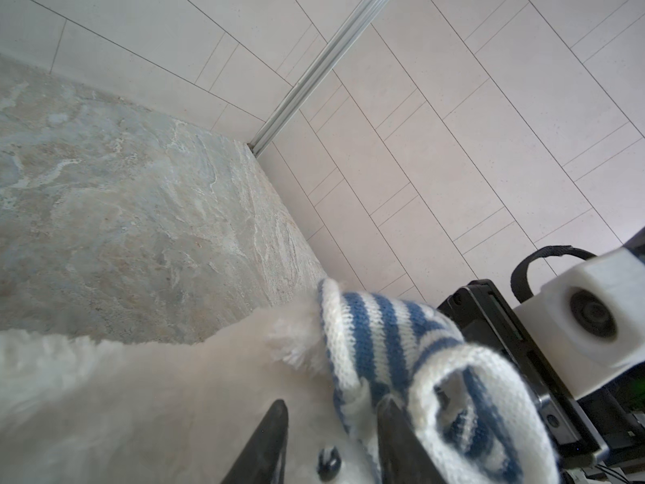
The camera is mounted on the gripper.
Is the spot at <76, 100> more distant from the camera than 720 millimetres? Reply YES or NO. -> NO
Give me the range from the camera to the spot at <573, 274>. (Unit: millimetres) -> 111 millimetres
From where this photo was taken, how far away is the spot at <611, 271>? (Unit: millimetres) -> 100 millimetres
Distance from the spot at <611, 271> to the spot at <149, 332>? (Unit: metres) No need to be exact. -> 0.39 metres
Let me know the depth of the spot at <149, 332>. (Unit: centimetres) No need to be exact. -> 32 centimetres
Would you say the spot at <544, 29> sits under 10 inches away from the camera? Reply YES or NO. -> NO
